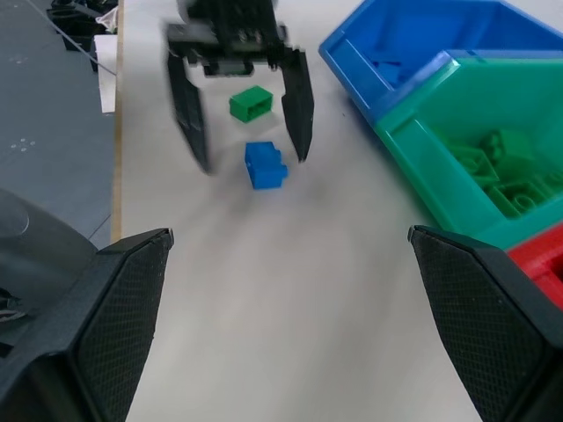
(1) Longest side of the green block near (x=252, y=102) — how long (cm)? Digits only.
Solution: 3.7
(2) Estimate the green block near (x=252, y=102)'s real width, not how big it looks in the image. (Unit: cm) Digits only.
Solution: 2.4
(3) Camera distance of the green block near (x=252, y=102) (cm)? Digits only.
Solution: 27.6
